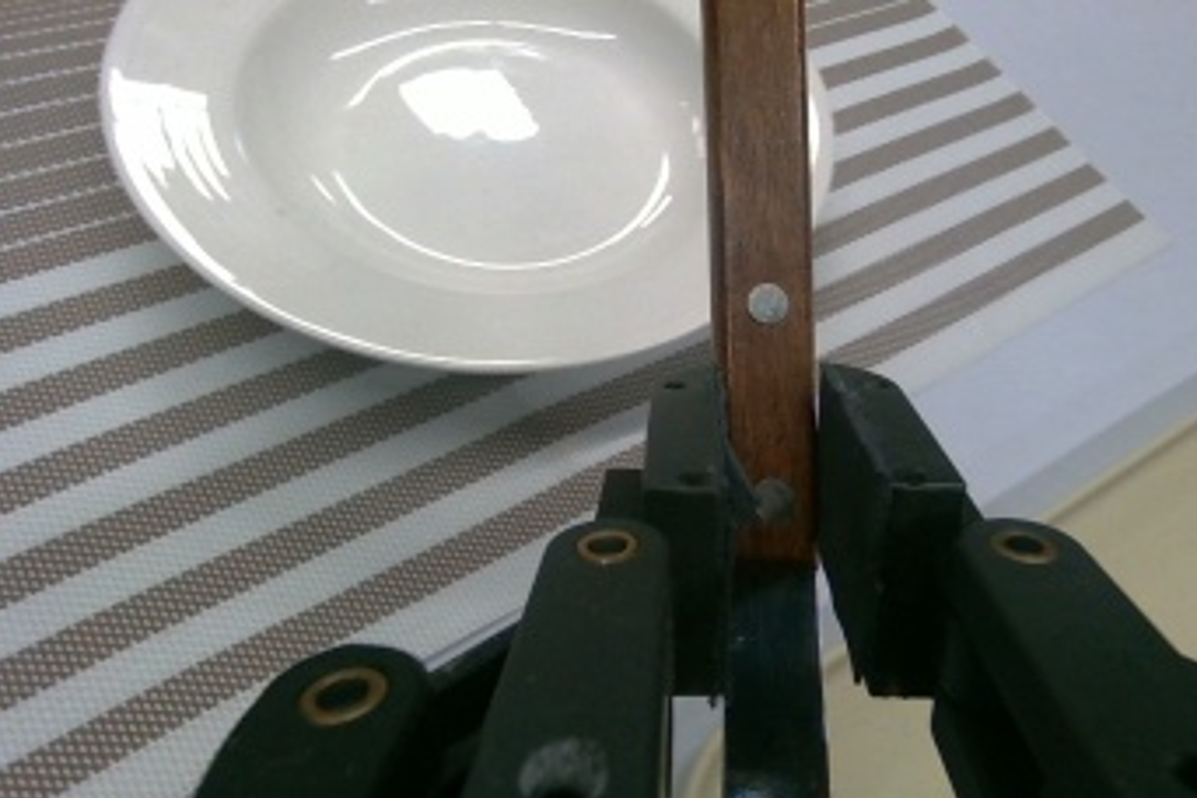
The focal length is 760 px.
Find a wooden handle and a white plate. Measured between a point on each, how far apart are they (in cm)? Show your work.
Wooden handle: pixel (757, 295), depth ≈ 10.3 cm
White plate: pixel (411, 166), depth ≈ 24.4 cm
Difference across the image ≈ 11.9 cm
Depth difference = 24.4 − 10.3 = 14.1 cm
Straight-line distance = √(difference across the image² + depth difference²) = √(11.9² + 14.1²) = 18.5 cm
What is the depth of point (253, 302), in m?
0.18
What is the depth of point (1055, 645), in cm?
5.8
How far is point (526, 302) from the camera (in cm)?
20.7
